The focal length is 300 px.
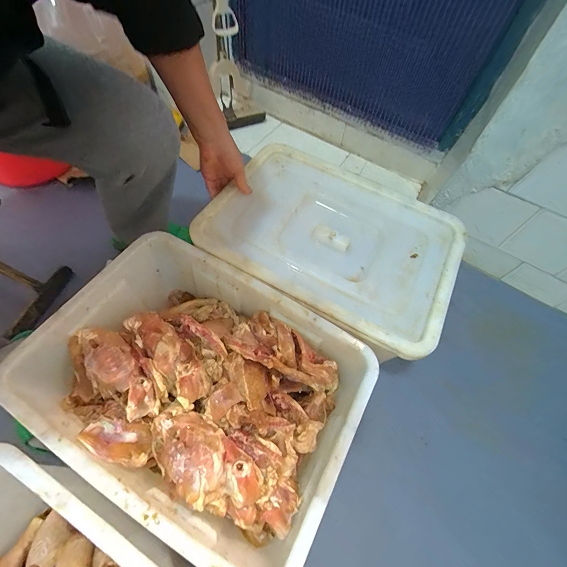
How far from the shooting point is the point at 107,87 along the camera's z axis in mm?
383

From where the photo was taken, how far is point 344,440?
410mm

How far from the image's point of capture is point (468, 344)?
2.422 feet

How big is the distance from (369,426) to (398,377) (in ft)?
0.446

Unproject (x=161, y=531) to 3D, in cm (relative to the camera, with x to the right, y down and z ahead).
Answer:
(-14.1, 28.8, 34.4)

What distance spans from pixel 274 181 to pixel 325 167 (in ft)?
0.397

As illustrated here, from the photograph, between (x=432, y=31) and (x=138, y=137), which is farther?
(x=432, y=31)

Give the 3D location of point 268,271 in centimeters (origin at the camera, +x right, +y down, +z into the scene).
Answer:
(-2.7, -2.2, 53.0)

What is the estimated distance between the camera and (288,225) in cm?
61.4

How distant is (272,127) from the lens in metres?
1.142

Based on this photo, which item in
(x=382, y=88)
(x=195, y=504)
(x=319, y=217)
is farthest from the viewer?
(x=382, y=88)

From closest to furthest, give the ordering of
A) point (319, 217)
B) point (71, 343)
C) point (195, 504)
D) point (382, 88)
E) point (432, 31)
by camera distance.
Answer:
point (195, 504), point (71, 343), point (319, 217), point (432, 31), point (382, 88)

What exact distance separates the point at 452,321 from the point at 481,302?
9.4 cm

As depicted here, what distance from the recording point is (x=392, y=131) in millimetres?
993

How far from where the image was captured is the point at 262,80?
1.094 metres

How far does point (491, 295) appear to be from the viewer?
77.8cm

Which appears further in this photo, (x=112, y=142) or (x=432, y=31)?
(x=432, y=31)

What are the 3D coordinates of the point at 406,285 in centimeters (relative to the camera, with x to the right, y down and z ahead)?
(22.9, 0.3, 55.1)

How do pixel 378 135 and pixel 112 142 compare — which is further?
pixel 378 135

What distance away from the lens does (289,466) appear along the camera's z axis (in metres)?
0.420

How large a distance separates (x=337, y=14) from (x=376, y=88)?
9.15 inches

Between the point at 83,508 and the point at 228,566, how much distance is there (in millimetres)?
183

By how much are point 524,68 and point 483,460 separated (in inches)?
30.18
